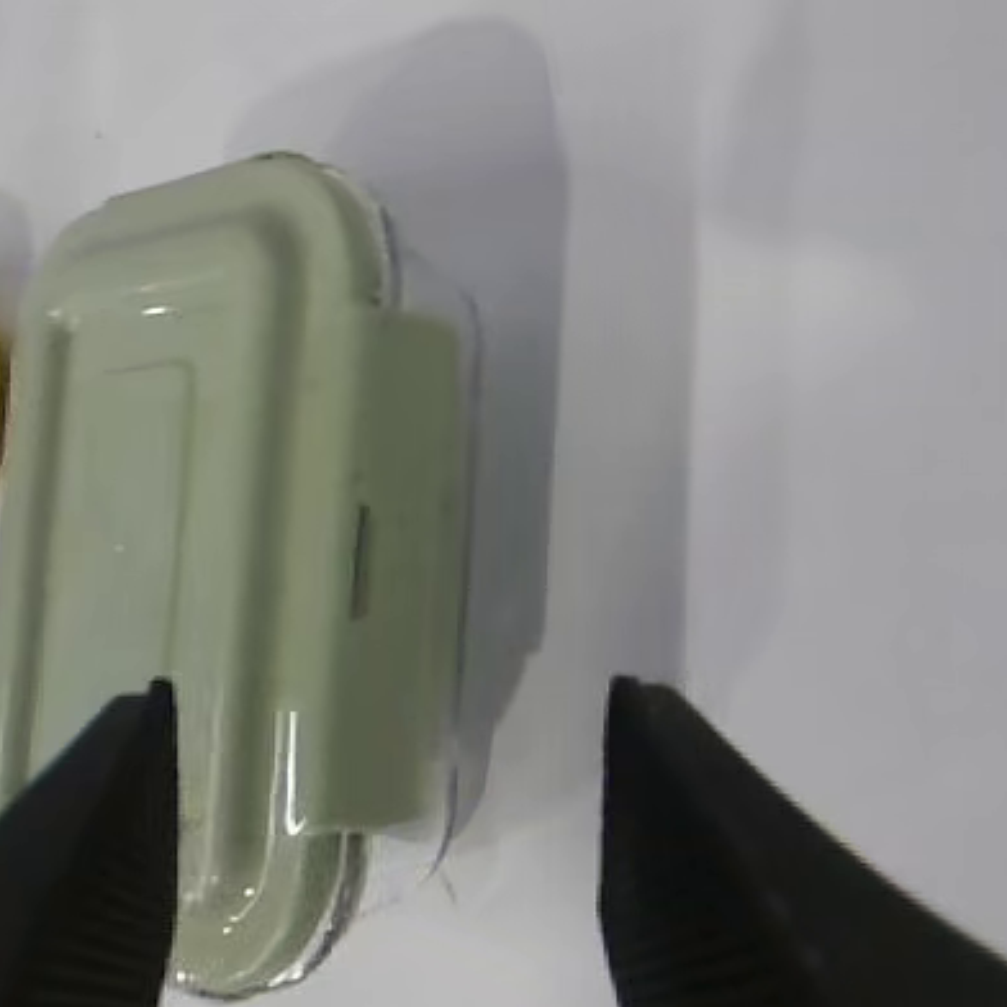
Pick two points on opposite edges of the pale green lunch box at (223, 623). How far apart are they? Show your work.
Physical size ≈ 14.3 cm
Edges: (207, 992), (244, 163)
Size in pixels = sqrt((244 - 207)^2 + (992 - 163)^2) = 830 px
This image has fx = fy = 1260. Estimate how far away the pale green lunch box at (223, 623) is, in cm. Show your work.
Distance = focal length * physical size / size in pixels = 1260 * 14.3 / 830 = 21.7 cm
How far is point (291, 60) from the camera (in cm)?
30.5
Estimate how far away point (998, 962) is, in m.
0.075
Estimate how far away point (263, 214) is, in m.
0.218
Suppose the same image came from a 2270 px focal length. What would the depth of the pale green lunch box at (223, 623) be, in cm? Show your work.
Distance = focal length * physical size / size in pixels = 2270 * 14.3 / 830 = 39.1 cm
